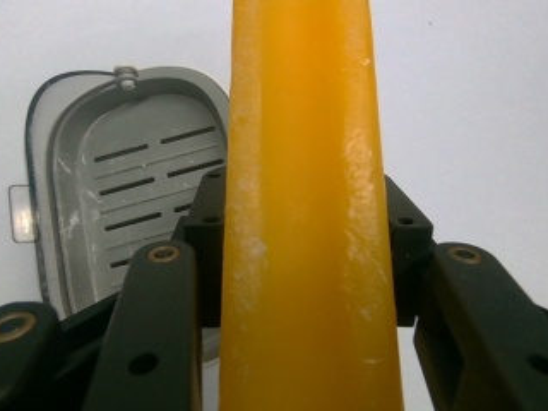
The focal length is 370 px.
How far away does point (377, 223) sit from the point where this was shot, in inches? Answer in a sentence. In this image, the depth of point (377, 223) is roughly 3.0in.
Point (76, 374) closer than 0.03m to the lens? no
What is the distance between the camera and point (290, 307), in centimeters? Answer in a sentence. Relative to the camera, point (290, 307) sits at a depth of 7.0cm.
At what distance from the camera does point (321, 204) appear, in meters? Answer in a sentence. Point (321, 204) has a depth from the camera of 0.075m.
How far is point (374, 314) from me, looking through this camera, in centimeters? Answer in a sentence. Point (374, 314) appears at a camera distance of 7.0cm.
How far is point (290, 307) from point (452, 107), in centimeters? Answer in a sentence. The distance separating point (290, 307) and point (452, 107) is roughly 23.8cm.
